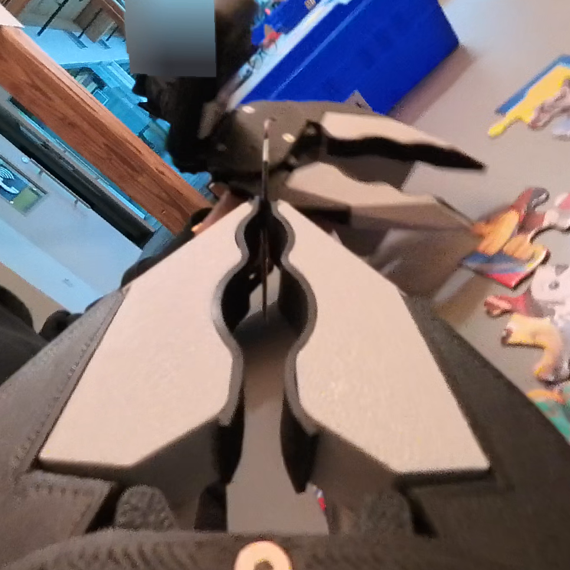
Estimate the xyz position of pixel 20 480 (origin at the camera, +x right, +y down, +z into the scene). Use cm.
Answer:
(-3.5, 2.5, 6.3)

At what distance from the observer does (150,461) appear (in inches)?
2.61

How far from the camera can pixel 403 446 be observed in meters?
0.070

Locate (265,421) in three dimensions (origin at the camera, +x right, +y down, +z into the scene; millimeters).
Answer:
(-13, 85, 312)

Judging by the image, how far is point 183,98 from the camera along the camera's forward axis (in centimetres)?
25.8

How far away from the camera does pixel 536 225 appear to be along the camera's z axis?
24.9 cm

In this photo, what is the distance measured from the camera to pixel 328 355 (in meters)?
0.083

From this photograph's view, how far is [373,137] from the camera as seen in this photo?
0.285 m

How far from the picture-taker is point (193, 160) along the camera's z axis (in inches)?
11.68

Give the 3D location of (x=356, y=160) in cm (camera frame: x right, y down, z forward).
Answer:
(4.5, -8.2, 30.0)

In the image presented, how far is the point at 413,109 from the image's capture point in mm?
462

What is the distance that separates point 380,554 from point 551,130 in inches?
12.04

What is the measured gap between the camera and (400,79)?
1.626 ft
